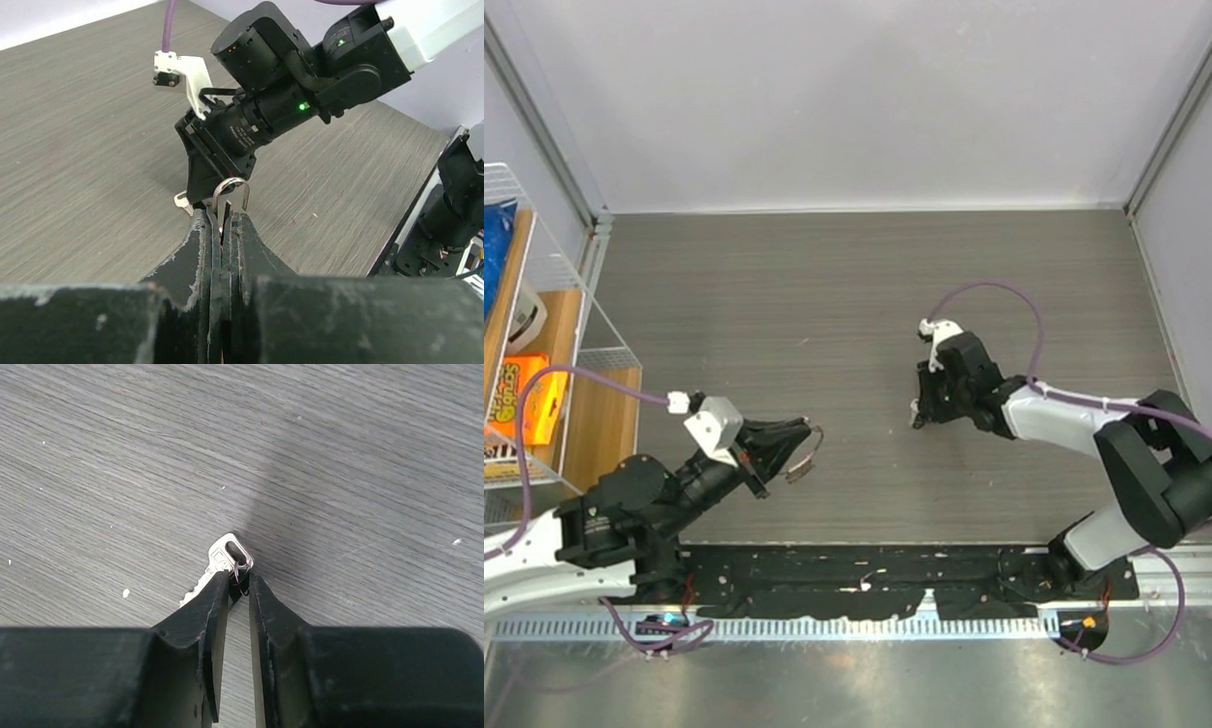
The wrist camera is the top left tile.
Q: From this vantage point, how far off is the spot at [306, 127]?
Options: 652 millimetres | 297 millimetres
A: 652 millimetres
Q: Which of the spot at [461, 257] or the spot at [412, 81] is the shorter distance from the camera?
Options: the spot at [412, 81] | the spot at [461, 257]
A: the spot at [461, 257]
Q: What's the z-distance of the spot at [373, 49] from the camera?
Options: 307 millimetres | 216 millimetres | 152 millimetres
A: 307 millimetres
